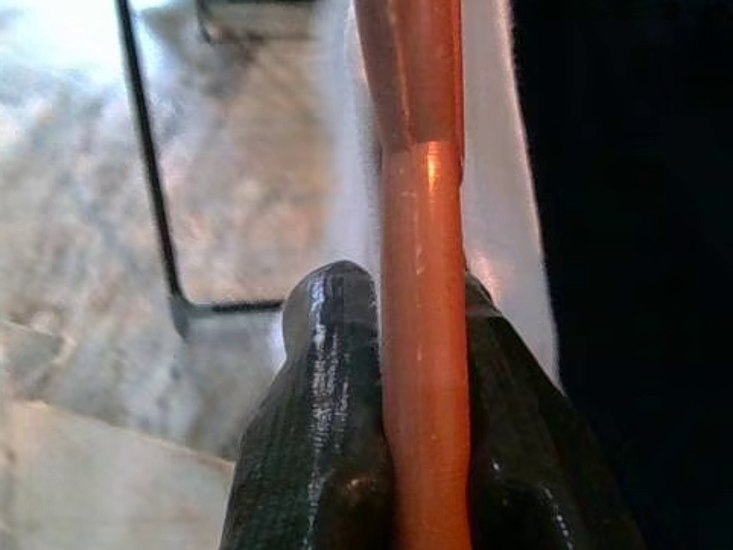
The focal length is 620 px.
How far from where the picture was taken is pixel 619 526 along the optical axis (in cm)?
5.2

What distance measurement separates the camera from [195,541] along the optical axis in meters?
0.686

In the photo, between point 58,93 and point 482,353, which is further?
point 58,93

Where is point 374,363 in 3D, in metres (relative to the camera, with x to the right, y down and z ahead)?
(0.001, 0.009, 0.065)

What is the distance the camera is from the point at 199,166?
40.30 inches

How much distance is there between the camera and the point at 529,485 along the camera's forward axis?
0.052 meters

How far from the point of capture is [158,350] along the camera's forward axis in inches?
32.44

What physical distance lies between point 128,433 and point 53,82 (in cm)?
73.3

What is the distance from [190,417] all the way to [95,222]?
0.370 meters

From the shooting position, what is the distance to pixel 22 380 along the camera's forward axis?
0.787m

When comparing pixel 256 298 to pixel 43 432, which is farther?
pixel 256 298

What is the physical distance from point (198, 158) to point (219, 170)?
0.048m

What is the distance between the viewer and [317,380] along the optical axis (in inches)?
2.48

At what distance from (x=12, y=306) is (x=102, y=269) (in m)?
0.130

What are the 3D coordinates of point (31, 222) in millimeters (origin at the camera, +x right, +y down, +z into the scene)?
(-521, -81, 933)

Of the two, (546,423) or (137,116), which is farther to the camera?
(137,116)

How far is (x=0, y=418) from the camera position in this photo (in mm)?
756
